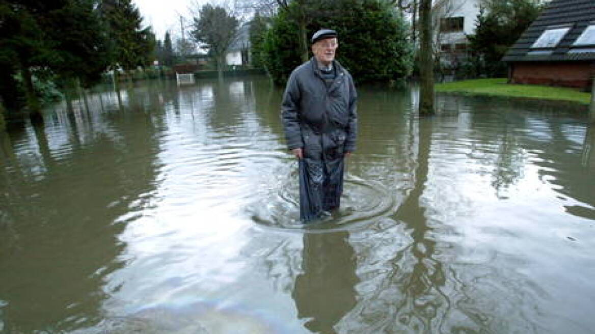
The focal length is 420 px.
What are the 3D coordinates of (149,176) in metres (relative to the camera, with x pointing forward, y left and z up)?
(7.08, 2.48, -0.17)

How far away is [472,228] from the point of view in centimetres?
449

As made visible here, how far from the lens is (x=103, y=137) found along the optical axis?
1142 cm

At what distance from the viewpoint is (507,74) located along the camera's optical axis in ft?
74.4

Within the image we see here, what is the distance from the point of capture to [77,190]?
6.52m

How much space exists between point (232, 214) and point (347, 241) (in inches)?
62.0

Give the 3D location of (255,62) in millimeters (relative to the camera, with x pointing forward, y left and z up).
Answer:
(51375, 5082, 12658)

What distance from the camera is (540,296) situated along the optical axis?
3.26 meters

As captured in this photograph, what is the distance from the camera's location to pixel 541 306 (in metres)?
3.14

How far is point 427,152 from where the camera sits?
25.8ft

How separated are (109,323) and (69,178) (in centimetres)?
485

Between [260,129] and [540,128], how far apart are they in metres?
6.80

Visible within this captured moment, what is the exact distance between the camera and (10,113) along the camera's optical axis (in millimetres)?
19656

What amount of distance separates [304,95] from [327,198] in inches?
49.7

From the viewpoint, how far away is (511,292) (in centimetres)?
333

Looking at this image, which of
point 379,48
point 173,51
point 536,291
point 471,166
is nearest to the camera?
point 536,291

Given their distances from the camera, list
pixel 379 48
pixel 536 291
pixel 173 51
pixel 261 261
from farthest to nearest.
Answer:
pixel 173 51, pixel 379 48, pixel 261 261, pixel 536 291

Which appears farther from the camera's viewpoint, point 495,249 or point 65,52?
point 65,52

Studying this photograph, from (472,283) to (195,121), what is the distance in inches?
449

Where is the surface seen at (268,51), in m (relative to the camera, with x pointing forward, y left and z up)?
(27.95, 1.93, 7.59)

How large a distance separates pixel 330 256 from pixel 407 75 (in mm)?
22852

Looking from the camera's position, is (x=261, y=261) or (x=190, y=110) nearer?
(x=261, y=261)

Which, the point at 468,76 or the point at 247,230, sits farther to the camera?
the point at 468,76
